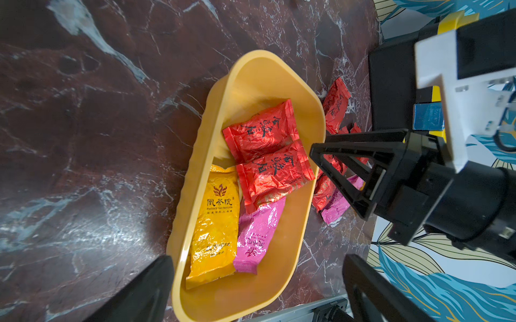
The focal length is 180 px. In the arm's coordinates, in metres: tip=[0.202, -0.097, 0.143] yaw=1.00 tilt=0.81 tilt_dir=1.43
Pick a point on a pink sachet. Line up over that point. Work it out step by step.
Pink sachet: at (258, 224)
Spot straight below the gripper: (185, 208)
Offset right in the picture ~ 0.090 m
Offset up in the picture ~ -0.046 m
Picture right, in the arm's axes = (cos(yaw), sin(yaw)) = (cos(1.00), sin(1.00)) = (0.540, 0.841)
Picture up, in the arm's axes = (-sin(yaw), cos(yaw)) = (-0.841, 0.540)
Move = offset right * picture right + offset up * picture up = 0.090 * (0.540, 0.841) + (-0.046) * (-0.841, 0.540) = (0.087, 0.051) m
New position = tip + move = (0.202, -0.097) + (0.087, 0.051) = (0.289, -0.046) m
Length of the move = sqrt(0.087**2 + 0.051**2) = 0.101 m
Lined up to begin with (within 0.02 m)? 0.101 >= 0.02, so no
